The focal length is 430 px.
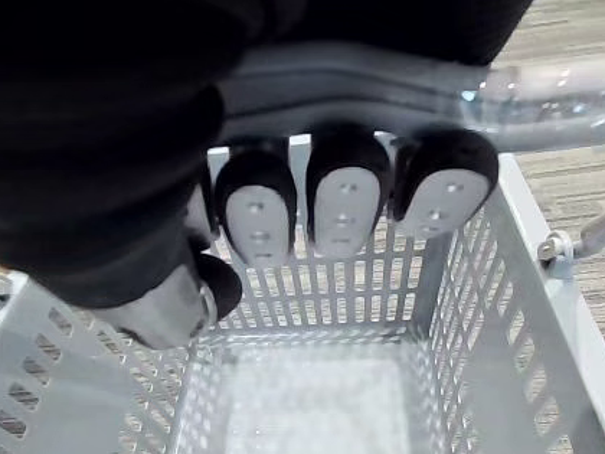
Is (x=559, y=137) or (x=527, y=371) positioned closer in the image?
(x=559, y=137)

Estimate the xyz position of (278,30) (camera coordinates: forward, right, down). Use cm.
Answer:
(6.6, -0.4, -2.8)

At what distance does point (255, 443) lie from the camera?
0.324 m

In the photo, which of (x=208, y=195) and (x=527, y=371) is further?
(x=527, y=371)

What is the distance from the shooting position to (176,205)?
2.58 inches

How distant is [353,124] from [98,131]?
0.047 m

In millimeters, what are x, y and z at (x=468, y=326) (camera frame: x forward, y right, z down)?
(253, 94, 57)

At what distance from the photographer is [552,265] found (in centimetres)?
16.5

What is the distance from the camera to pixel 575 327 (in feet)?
0.490

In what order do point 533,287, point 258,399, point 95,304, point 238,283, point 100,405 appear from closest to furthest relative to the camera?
point 95,304 → point 238,283 → point 533,287 → point 100,405 → point 258,399

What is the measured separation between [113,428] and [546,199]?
36.98 inches

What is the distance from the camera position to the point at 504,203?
20.2cm

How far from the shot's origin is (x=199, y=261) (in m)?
0.094

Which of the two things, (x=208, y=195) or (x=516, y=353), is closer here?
(x=208, y=195)

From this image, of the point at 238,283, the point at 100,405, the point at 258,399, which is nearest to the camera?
the point at 238,283

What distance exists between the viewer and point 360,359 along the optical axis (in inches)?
14.30

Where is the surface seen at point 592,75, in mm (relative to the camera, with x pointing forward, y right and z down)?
(78, 47, -24)

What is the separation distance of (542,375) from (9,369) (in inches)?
8.60

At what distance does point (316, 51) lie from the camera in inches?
2.84

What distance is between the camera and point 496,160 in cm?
8.6

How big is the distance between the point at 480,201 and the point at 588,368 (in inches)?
3.29

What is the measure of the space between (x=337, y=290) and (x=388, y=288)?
0.042 m

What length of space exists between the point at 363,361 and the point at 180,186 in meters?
0.329
